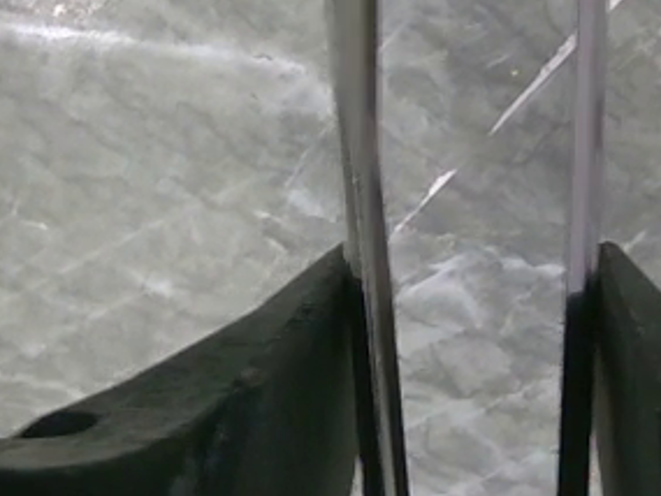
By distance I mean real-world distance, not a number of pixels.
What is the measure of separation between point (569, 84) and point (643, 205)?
0.042m

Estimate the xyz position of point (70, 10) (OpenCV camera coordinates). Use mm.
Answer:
(-60, -56, 225)

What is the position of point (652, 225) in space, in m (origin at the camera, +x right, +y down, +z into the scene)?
(0.089, -0.005, 0.245)

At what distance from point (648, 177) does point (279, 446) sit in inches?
6.97

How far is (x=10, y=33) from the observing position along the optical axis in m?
0.228

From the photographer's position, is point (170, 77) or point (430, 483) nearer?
point (170, 77)

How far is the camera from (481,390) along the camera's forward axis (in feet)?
0.886

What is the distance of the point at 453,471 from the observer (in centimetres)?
28.3

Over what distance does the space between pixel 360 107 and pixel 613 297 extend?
142 mm

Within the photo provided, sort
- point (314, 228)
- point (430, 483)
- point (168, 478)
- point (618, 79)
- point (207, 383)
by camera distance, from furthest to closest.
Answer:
point (430, 483) → point (314, 228) → point (618, 79) → point (207, 383) → point (168, 478)

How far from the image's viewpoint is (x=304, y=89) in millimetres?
231

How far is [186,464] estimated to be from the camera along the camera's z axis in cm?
7.0

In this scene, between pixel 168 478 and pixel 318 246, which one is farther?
pixel 318 246

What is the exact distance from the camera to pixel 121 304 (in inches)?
10.24

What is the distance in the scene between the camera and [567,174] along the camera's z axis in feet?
0.786

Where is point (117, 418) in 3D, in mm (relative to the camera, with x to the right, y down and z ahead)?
(-17, 14, 84)

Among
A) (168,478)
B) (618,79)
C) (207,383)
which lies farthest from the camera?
(618,79)

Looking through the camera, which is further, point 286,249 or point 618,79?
point 286,249

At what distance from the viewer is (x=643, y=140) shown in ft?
0.767

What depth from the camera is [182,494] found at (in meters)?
0.067

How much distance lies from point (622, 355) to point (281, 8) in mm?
154

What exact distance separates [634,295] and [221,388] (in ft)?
0.170

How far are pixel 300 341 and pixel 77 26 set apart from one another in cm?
15.0
